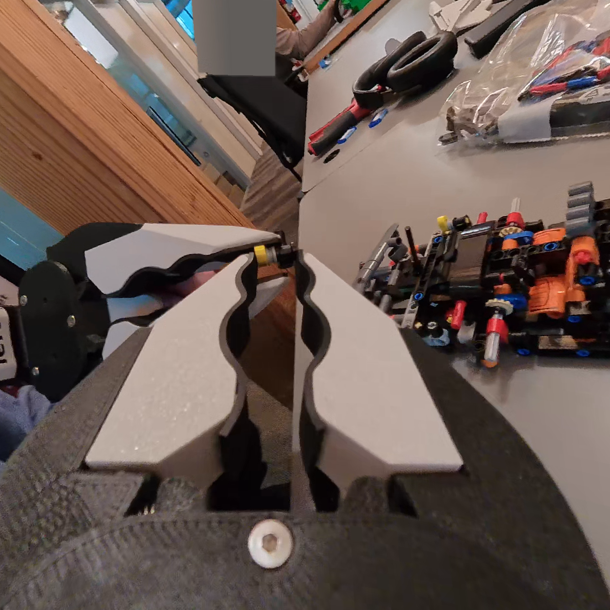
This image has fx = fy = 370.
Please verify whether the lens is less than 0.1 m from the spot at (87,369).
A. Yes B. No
B. No
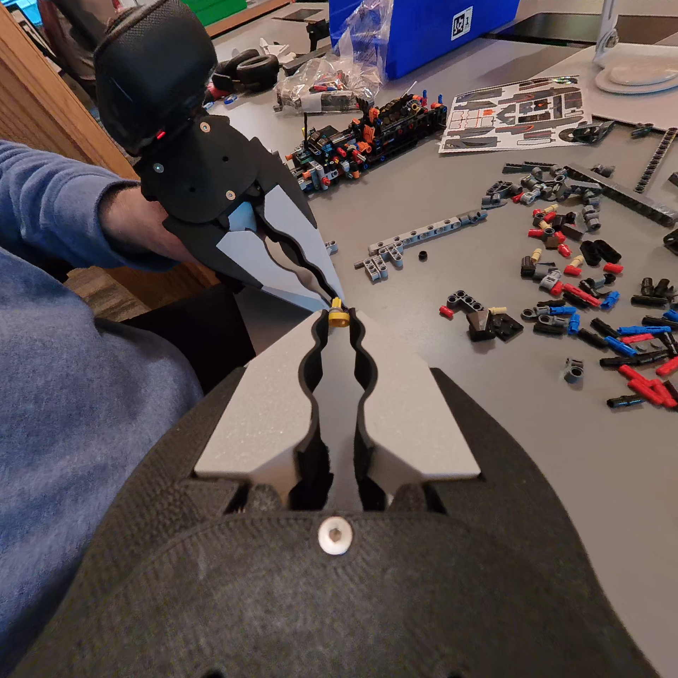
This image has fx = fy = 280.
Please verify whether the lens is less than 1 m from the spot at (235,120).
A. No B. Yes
B. Yes
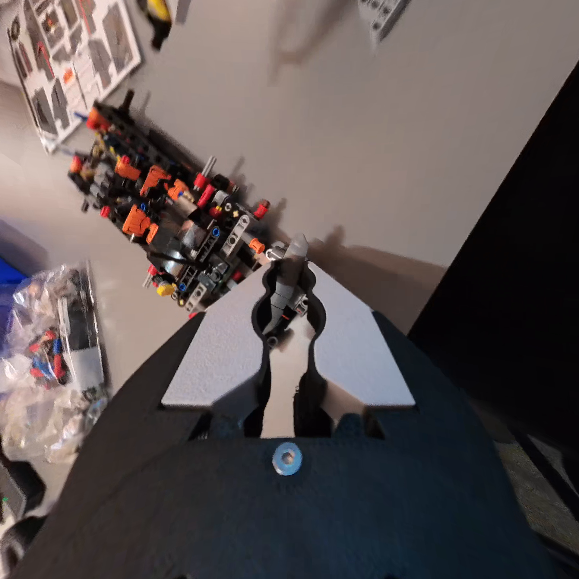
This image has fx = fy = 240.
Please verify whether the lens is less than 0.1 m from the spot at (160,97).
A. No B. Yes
A. No
